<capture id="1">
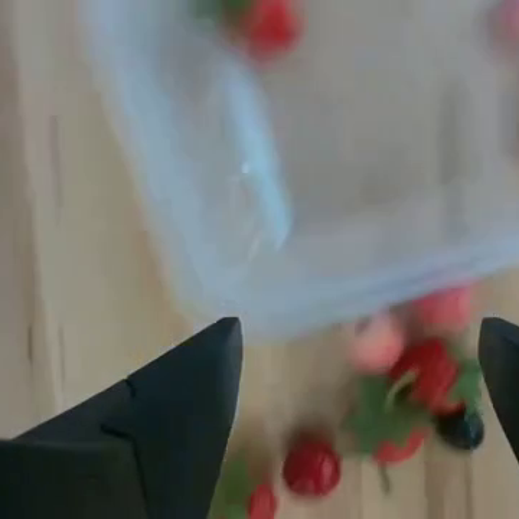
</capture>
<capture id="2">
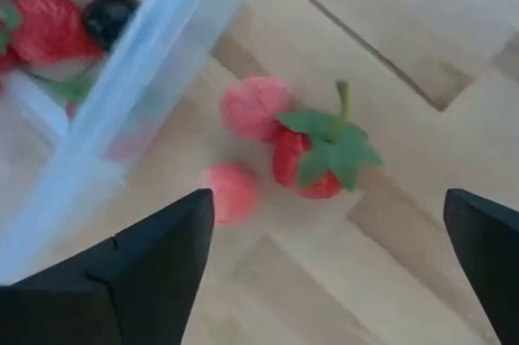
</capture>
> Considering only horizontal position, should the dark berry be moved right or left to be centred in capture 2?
right
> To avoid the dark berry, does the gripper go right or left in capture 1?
left
